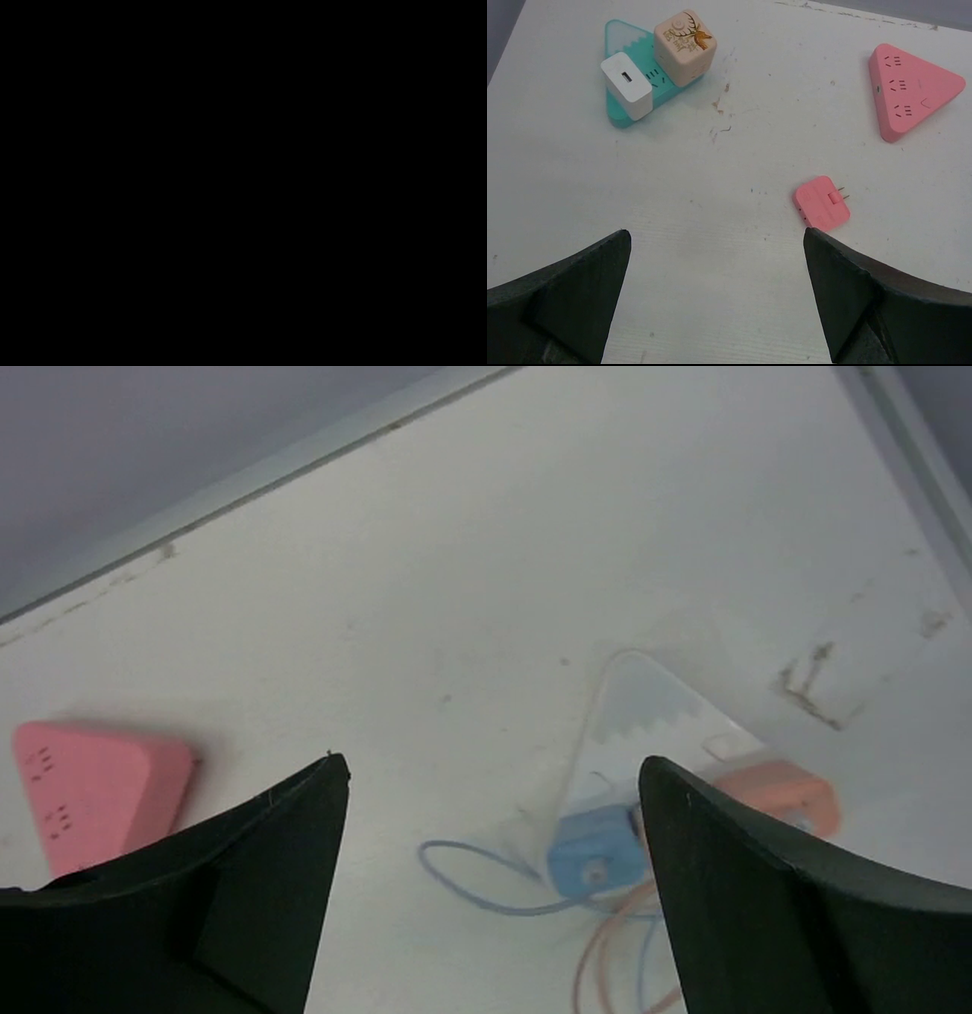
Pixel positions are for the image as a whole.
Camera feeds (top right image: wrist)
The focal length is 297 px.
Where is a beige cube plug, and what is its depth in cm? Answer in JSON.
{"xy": [686, 47], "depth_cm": 32.8}
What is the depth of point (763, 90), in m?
0.43
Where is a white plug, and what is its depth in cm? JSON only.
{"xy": [627, 85], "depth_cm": 30.8}
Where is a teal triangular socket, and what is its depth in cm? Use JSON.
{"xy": [620, 36], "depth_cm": 37.0}
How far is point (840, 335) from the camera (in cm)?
10.3
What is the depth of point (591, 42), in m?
0.42
